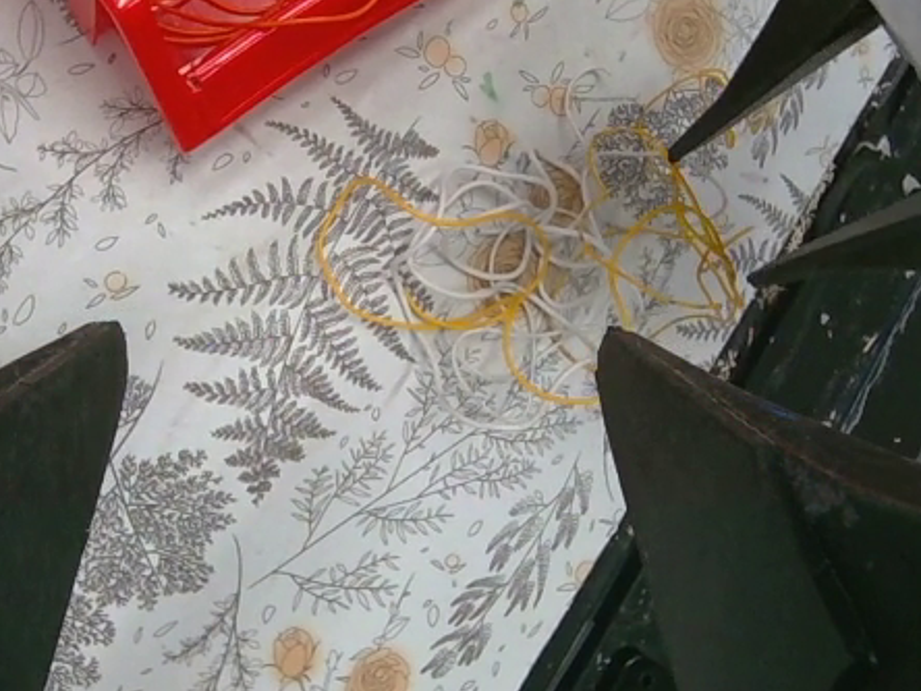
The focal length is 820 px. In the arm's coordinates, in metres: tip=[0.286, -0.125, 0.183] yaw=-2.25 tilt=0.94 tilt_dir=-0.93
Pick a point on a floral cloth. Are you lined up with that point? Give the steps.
Floral cloth: pixel (324, 563)
Where the gripper would land, going straight down: (220, 307)
Gap right in the picture: about 0.043 m
Gap up in the picture: about -0.101 m
Picture right, in the arm's axes = (cos(yaw), sin(yaw)) = (cos(-2.25), sin(-2.25)) = (-0.628, -0.778)
Picture up, in the arm's axes = (-sin(yaw), cos(yaw)) = (0.778, -0.628)
Move = gap right * picture right + gap up * picture up = 0.043 * (-0.628, -0.778) + (-0.101) * (0.778, -0.628) = (-0.106, 0.030) m
New position = tip + move = (0.286, -0.125) + (-0.106, 0.030) = (0.180, -0.095) m
Distance to move = sqrt((-0.106)^2 + 0.030^2) = 0.110 m
Lined up (within 0.02 m)? 0.110 >= 0.02, so no
